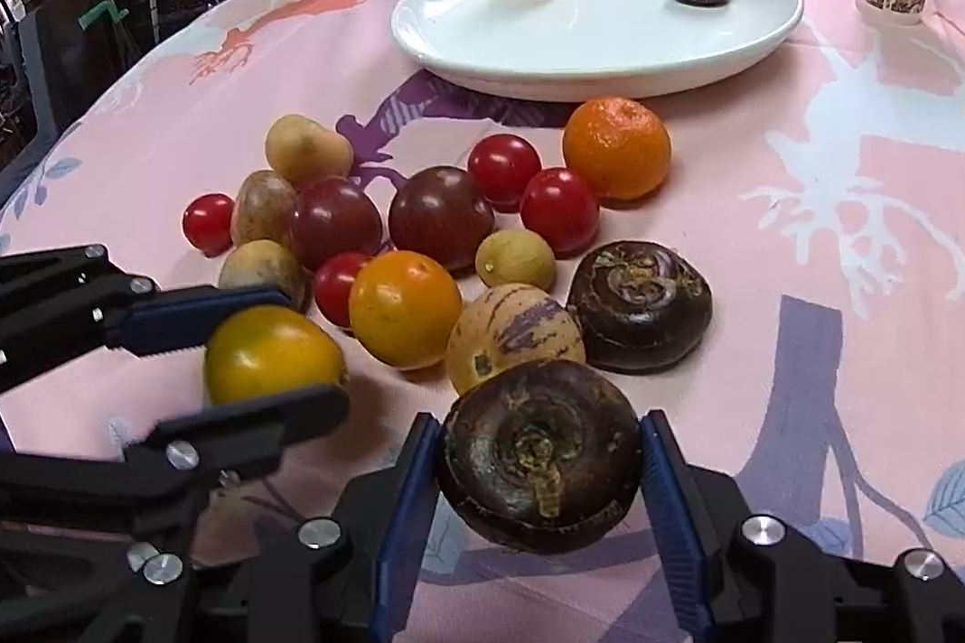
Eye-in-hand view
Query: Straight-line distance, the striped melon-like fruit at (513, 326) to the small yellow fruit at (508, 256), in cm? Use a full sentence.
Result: The direct distance between the striped melon-like fruit at (513, 326) and the small yellow fruit at (508, 256) works out to 4.5 cm.
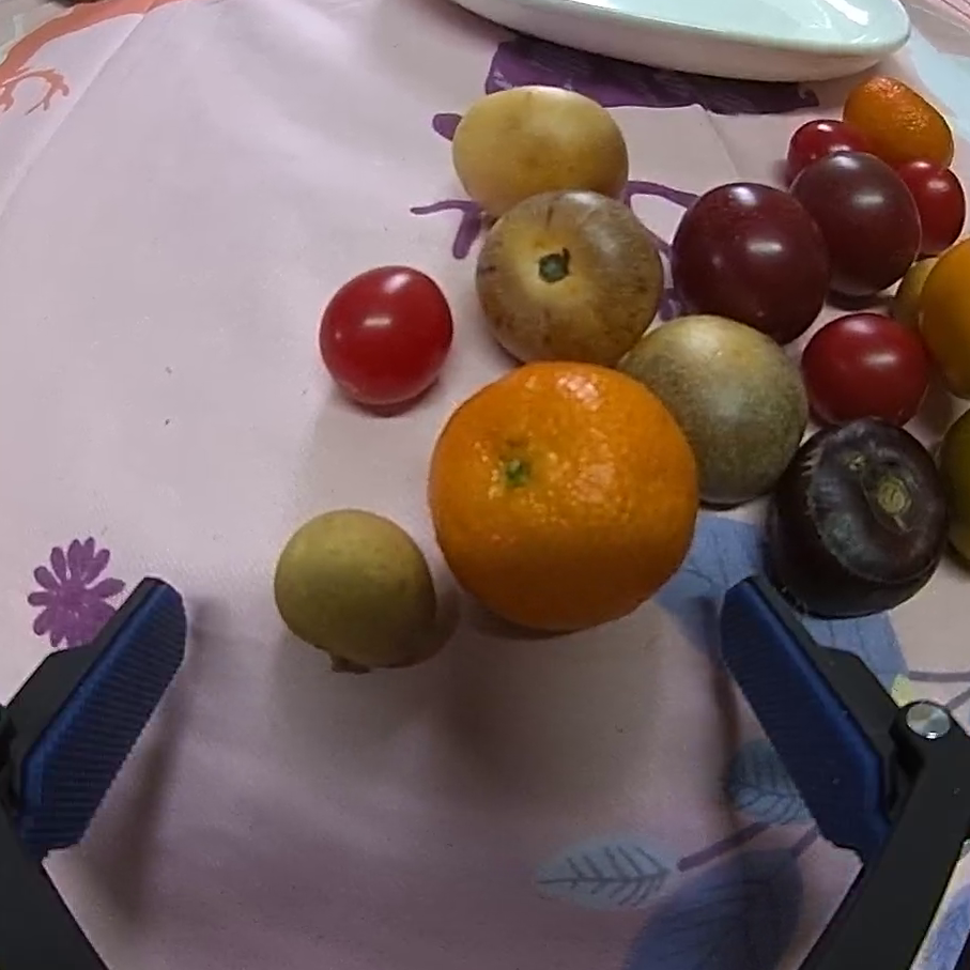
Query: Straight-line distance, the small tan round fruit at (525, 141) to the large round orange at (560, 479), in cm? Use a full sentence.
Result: The direct distance between the small tan round fruit at (525, 141) and the large round orange at (560, 479) works out to 8.6 cm.
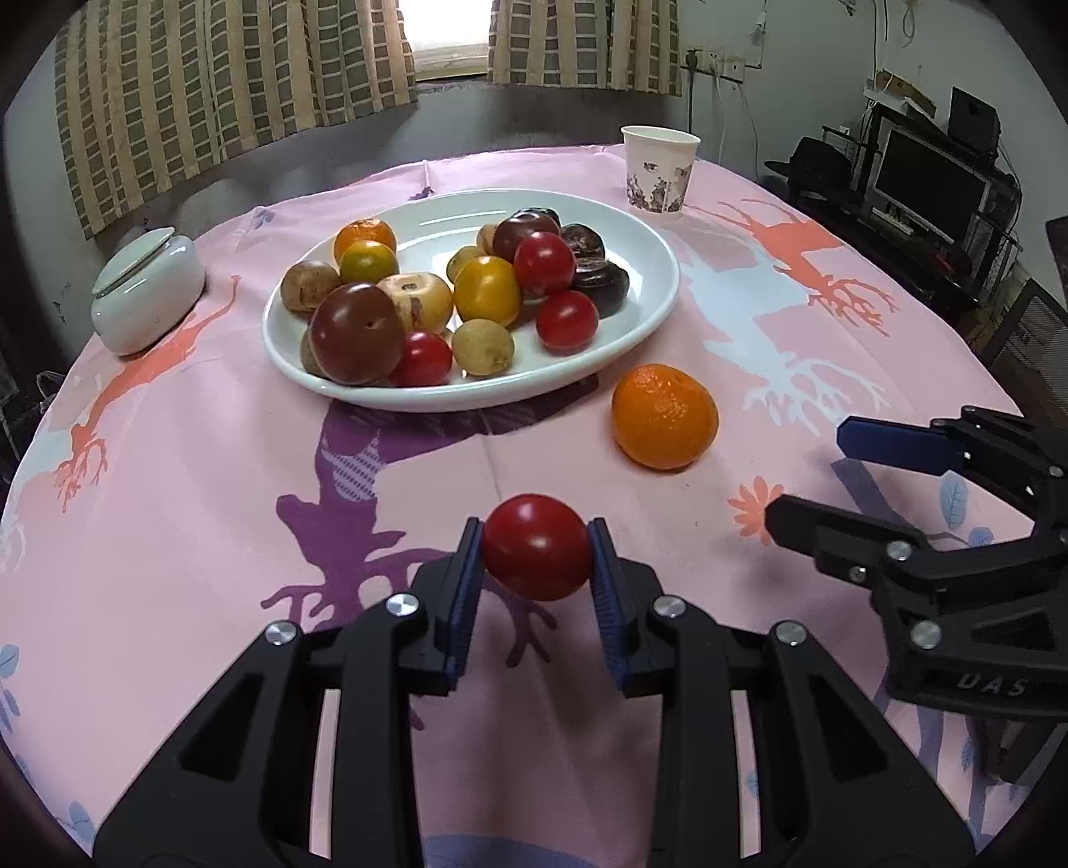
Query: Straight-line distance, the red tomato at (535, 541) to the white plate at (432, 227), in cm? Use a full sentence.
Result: The direct distance between the red tomato at (535, 541) and the white plate at (432, 227) works out to 28.5 cm.
